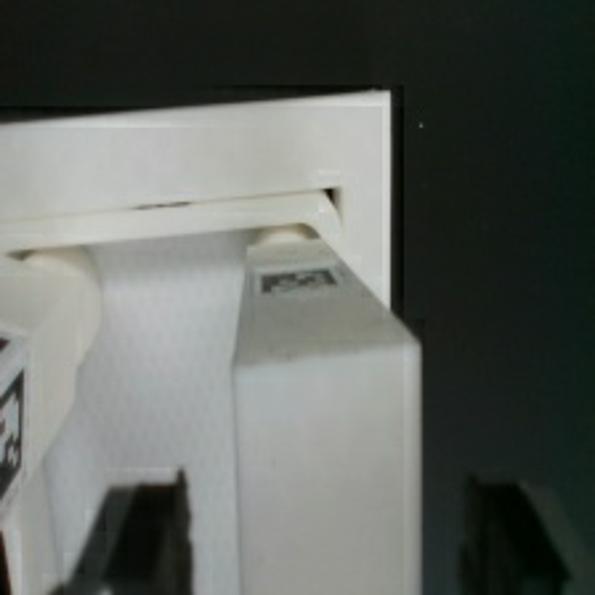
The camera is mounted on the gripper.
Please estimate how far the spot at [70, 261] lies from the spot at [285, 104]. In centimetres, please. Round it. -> 10 centimetres.
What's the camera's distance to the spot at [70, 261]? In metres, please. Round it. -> 0.18 metres.
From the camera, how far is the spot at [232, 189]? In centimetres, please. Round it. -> 17 centimetres.
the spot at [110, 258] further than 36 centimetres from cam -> No.
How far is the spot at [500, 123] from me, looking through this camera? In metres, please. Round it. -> 0.21 metres.
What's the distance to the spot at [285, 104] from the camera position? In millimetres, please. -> 170 millimetres.
